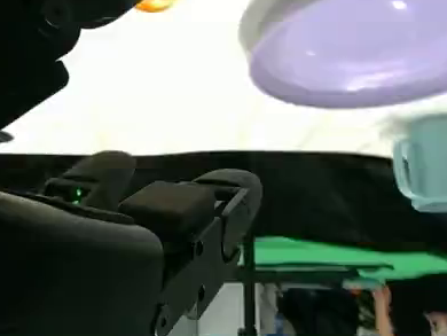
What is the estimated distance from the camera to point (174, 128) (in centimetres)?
52.3

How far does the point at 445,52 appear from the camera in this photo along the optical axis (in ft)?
1.19

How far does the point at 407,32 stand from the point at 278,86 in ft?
0.35

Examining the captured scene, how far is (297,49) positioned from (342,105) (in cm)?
8.6

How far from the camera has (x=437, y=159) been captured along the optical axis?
0.51m

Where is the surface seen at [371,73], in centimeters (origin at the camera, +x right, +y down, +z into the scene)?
(12.7, -8.3, 39.7)

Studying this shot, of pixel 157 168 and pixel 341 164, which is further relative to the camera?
pixel 341 164

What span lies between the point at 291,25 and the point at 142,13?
10.6 cm

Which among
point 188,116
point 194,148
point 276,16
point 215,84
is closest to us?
point 276,16

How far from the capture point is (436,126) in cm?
51.5

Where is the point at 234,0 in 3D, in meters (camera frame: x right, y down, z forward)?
(0.007, -0.111, 0.292)

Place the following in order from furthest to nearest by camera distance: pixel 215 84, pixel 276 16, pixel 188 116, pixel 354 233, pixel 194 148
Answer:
1. pixel 354 233
2. pixel 194 148
3. pixel 188 116
4. pixel 215 84
5. pixel 276 16

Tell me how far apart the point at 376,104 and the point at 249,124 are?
0.15 m

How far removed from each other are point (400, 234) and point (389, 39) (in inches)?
29.08

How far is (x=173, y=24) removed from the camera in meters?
0.32

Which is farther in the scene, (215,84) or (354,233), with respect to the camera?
(354,233)

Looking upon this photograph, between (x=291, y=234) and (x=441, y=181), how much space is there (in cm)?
47.3

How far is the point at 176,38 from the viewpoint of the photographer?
334 mm

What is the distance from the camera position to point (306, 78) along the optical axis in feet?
1.29

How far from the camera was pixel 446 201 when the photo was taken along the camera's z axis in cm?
49.9

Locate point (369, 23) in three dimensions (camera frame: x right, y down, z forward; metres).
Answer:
(0.106, -0.106, 0.334)

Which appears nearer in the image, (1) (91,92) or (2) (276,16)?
(2) (276,16)

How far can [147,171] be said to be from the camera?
64.8 centimetres
